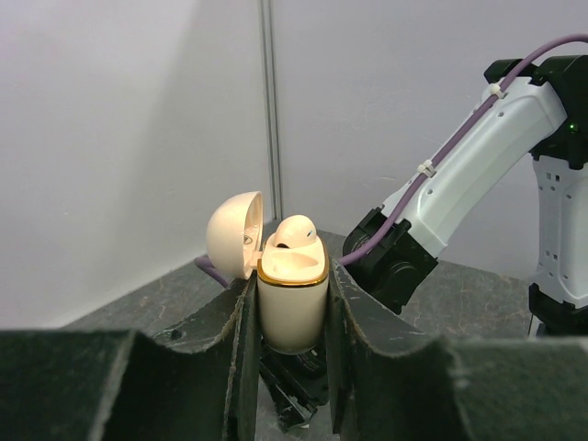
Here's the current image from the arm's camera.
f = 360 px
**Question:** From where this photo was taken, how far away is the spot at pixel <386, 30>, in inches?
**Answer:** About 31.4 in.

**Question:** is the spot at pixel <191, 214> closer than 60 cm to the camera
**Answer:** Nope.

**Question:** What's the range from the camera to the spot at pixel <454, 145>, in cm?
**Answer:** About 34.0 cm.

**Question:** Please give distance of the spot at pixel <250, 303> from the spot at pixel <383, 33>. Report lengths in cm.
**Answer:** About 85.7 cm.

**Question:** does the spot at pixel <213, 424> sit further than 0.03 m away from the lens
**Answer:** Yep.

